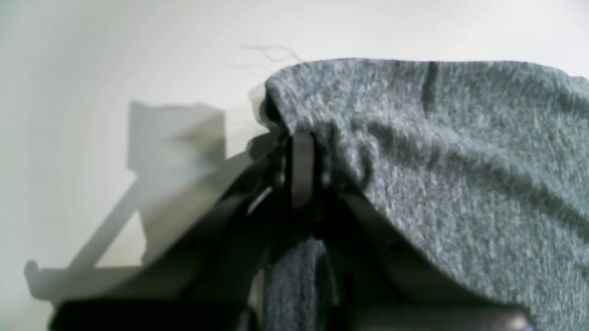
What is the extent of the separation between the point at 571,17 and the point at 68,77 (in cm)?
28.1

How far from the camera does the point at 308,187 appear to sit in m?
0.102

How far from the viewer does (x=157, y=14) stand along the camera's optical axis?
128 millimetres

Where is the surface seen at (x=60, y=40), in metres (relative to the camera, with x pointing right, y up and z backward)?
(-0.118, 0.063, -0.121)

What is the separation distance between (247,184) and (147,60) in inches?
3.52

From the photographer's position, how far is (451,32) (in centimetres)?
13.9

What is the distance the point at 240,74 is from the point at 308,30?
4.5 cm

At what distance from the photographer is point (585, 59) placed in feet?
0.472

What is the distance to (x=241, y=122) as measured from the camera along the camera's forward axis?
12.3 cm

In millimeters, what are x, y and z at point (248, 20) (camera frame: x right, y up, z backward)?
(-27, 78, -132)

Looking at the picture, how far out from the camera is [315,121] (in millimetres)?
118

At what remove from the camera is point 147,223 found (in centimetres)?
11.2

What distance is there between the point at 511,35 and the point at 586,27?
53 mm

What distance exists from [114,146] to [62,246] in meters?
0.048

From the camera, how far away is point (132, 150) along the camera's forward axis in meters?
0.117

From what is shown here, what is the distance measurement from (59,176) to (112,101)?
1.62 inches

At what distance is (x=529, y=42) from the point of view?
0.142 meters

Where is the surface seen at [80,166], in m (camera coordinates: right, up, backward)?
(-0.099, 0.001, -0.112)
